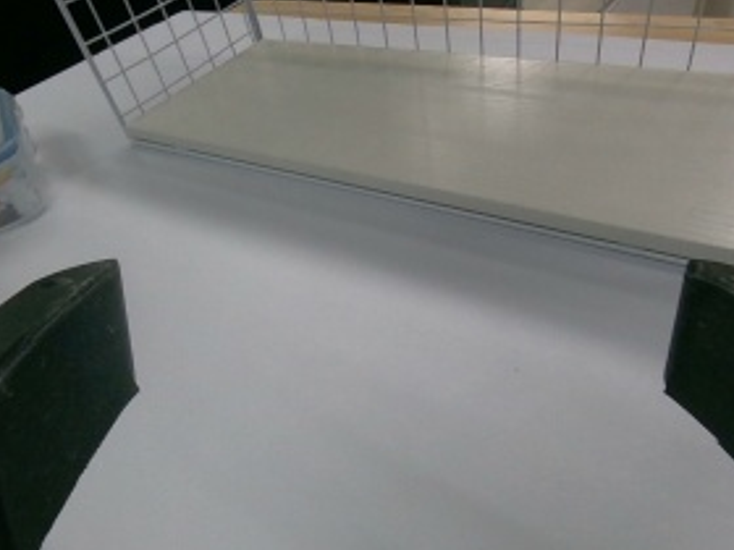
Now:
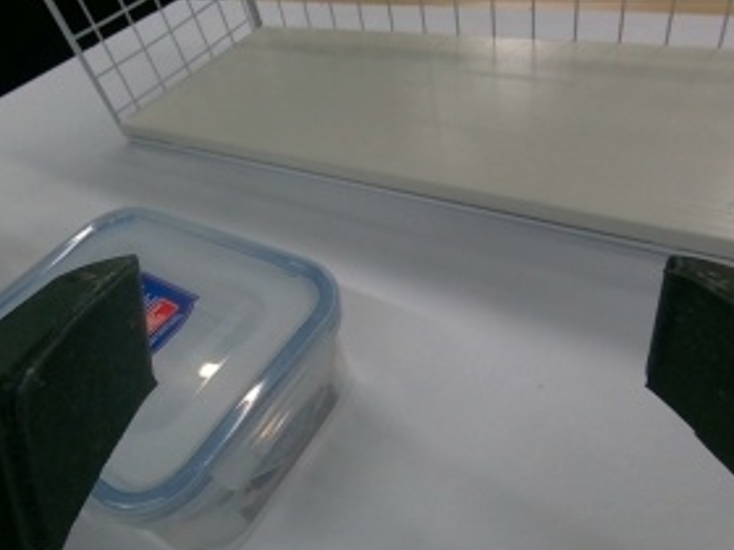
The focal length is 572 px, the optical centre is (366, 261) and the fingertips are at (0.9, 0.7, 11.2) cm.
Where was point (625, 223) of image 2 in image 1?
[596, 226]
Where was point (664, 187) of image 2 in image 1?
[633, 194]
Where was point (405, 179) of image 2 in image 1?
[395, 183]
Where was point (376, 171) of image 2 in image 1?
[368, 176]
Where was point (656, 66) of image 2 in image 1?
[631, 86]
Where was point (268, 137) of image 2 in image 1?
[267, 142]
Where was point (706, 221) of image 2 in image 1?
[670, 224]
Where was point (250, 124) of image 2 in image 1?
[250, 130]
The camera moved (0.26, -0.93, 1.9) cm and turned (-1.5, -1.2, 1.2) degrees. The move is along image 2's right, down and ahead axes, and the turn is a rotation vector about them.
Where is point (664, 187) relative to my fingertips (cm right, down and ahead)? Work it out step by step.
Same point in image 1: (633, 194)
Lens distortion: small
Without the rotation = (633, 194) rotated by (1.5, 1.2, -1.2) degrees = (647, 172)
Disparity in x = 647 - 664 = -17 px
Pixels from centre = 647 - 366 = 281 px
Depth = (focal length * move right - pixels from centre * move ahead) / disparity = (572 * 0.26 - 281 * 1.9) / (-17) = (148.72 - 533.9) / (-17) = -385.18 / (-17) = 22.7 cm
Right of the camera = (x - centre x) * depth / focal length = (664 - 366) * 22.7 / 572 = 11.8 cm
Down from the camera = (y - centre y) * depth / focal length = (187 - 261) * 22.7 / 572 = -2.9 cm
From the fingertips = (right, down, depth) - fingertips = (11.8, -2.9, 22.7) - (0.9, 0.7, 11.2) = (10.9, -3.6, 11.5) cm
If I closed now, would that point be between the fingertips? no
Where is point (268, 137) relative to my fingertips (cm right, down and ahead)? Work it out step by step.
Same point in image 1: (267, 142)
Lens distortion: small
Without the rotation = (267, 142) rotated by (1.5, 1.2, -1.2) degrees = (276, 129)
Disparity in x = 276 - 268 = 8 px, too small to triangulate
Depth by eye ~ 33.1 cm
Right of the camera = (x - centre x) * depth / focal length = (268 - 366) * 33.1 / 572 = -5.7 cm
Down from the camera = (y - centre y) * depth / focal length = (137 - 261) * 33.1 / 572 = -7.2 cm
From the fingertips = (right, down, depth) - fingertips = (-5.7, -7.2, 33.1) - (0.9, 0.7, 11.2) = (-6.6, -7.9, 21.9) cm
If I closed now, would that point be between the fingertips? no
